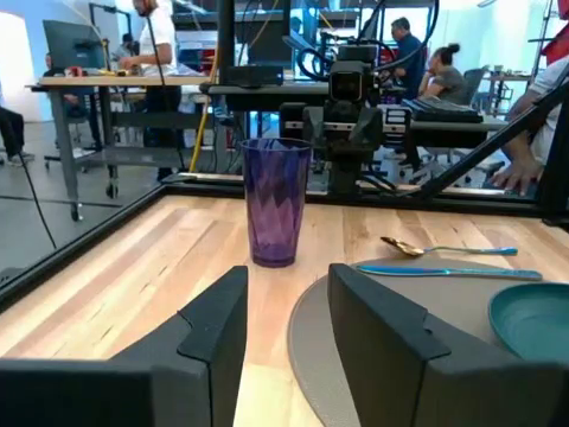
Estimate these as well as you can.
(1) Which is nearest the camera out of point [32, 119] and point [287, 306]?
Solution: point [287, 306]
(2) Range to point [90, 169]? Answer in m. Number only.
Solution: 4.07
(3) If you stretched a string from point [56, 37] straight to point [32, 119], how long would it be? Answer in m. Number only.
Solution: 1.70
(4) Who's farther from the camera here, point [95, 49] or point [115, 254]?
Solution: point [95, 49]
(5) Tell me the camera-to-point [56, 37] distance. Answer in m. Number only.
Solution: 3.50
